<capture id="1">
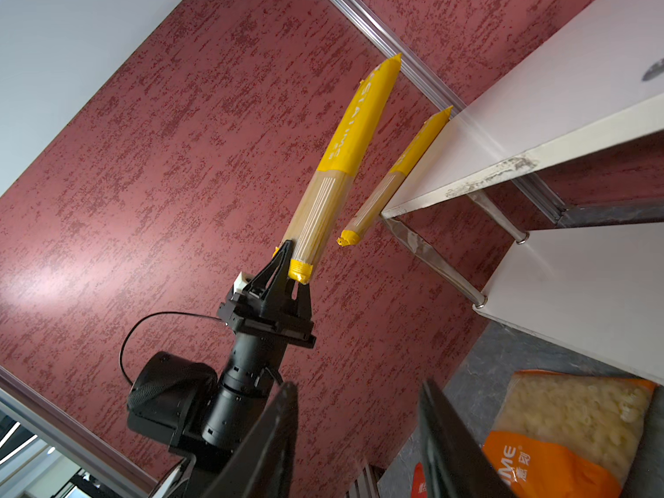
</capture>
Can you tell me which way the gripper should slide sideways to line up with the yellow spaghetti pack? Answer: right
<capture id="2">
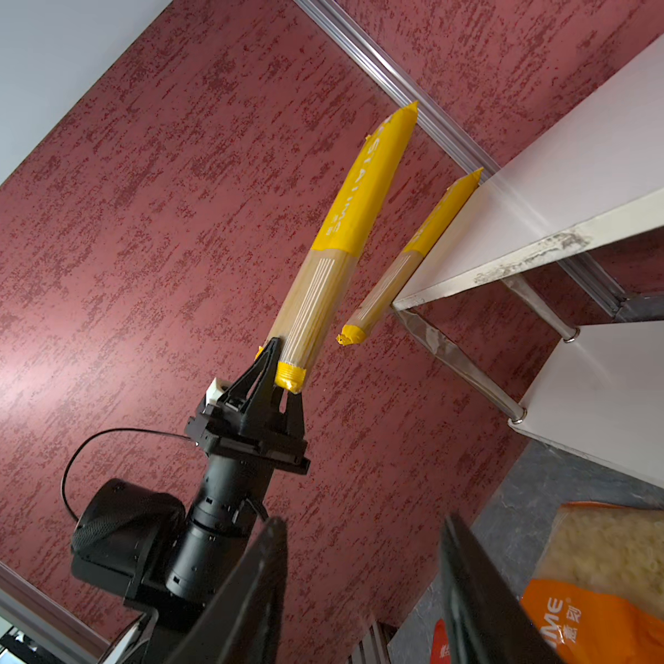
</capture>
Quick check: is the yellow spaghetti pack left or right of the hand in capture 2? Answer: right
